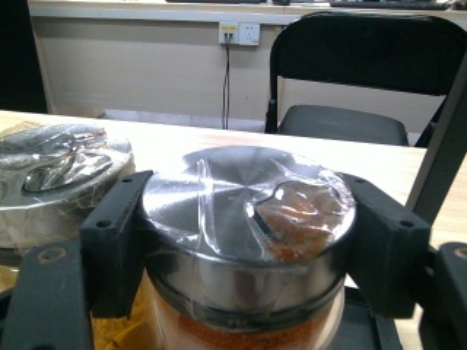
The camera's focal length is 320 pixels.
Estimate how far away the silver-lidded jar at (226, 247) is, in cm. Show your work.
Real size ≈ 4.6 cm
Endpoints: (148, 247), (346, 247)
Size in pixels = 346 - 148 = 198 px
Depth = focal length * real size / size in pixels = 320 * 4.6 / 198 = 7.4 cm
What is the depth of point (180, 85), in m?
1.58
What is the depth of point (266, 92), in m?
1.51
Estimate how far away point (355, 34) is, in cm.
73.6
